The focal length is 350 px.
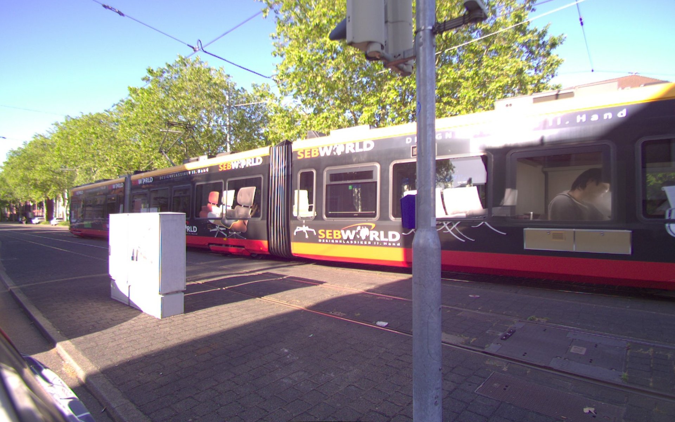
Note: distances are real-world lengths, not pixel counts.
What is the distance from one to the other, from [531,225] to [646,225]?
150cm

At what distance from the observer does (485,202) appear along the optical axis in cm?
647

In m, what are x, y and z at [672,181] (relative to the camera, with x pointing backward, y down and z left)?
(-5.05, -0.39, -4.89)

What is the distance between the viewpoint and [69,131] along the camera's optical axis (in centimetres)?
4941

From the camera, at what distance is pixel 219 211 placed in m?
11.4

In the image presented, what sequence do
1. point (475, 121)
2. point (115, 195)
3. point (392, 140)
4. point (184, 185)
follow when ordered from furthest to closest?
point (115, 195) → point (184, 185) → point (392, 140) → point (475, 121)

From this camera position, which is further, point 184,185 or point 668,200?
point 184,185

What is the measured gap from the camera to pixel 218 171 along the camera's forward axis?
11514 millimetres

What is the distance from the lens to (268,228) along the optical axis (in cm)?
968

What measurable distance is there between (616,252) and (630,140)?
169cm

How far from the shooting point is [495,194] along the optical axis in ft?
21.1

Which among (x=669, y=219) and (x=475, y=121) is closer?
(x=669, y=219)

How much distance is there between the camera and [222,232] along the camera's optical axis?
11.3 metres

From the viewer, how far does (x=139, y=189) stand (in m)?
15.7

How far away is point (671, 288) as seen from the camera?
210 inches

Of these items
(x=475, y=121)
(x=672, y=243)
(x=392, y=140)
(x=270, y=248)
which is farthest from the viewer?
(x=270, y=248)

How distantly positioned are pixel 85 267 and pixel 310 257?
6.40m

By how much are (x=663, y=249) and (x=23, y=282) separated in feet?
38.8

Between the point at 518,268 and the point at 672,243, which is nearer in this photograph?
the point at 672,243

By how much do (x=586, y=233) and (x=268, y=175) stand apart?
7.30 metres

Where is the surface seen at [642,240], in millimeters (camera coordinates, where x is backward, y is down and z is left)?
(-5260, 444, -4652)

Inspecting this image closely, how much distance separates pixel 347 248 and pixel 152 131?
27730 millimetres

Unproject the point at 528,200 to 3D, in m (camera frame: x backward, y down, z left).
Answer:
(-6.14, -0.15, -3.43)
